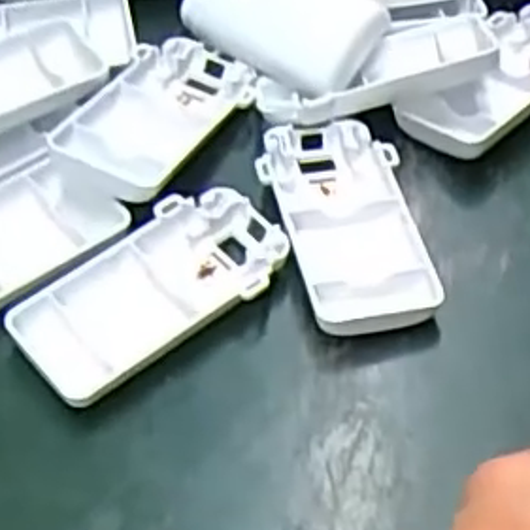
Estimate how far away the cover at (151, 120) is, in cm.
40.8
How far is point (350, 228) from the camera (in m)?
0.376
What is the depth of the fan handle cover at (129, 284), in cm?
36.3
